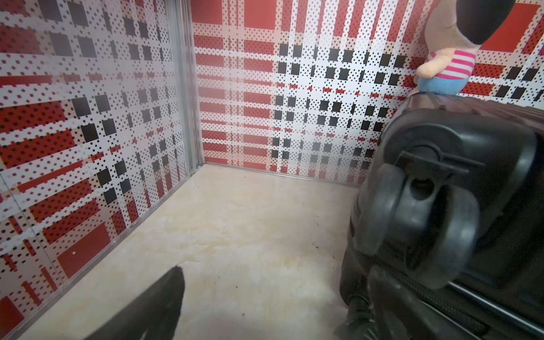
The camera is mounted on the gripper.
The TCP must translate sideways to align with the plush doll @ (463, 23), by 11.4 in to the right.
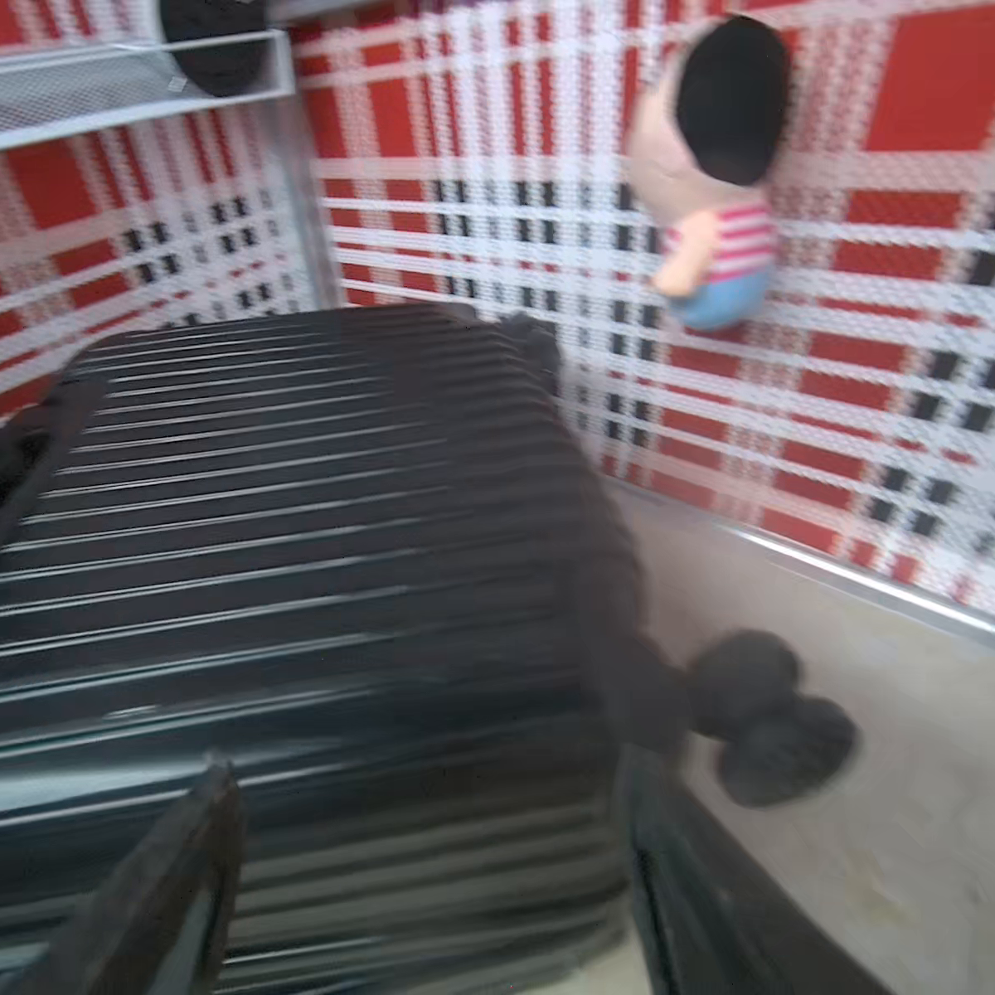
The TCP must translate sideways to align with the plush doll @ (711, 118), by 6.8 in to the right.
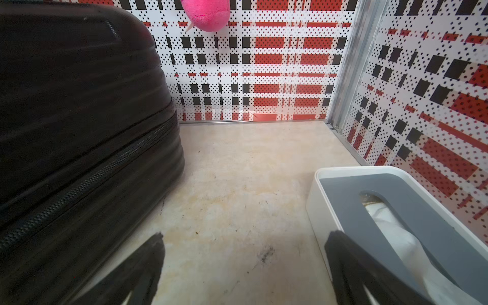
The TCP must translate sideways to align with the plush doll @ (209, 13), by 2.4 in to the left.
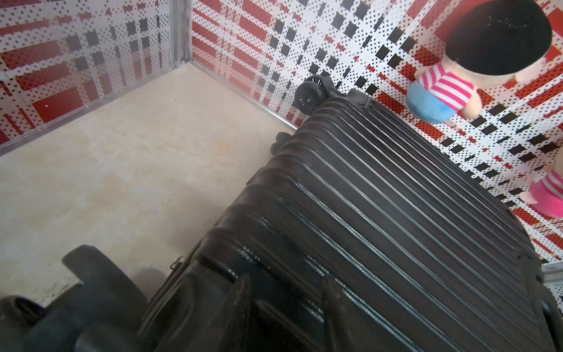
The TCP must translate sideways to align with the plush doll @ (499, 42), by 11.5 in to the right.
